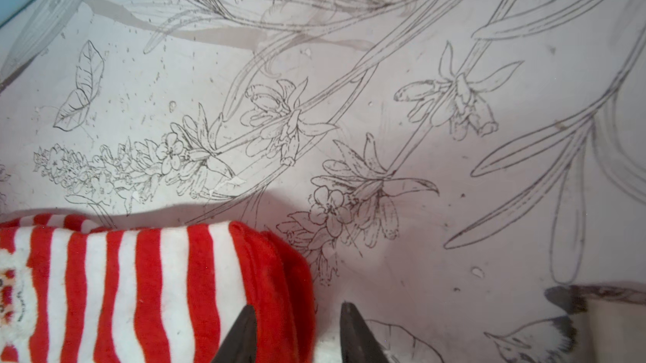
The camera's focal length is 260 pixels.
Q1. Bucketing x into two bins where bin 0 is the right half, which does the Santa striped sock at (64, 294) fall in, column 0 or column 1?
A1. Column 1

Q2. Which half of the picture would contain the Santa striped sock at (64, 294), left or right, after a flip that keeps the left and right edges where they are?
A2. Left

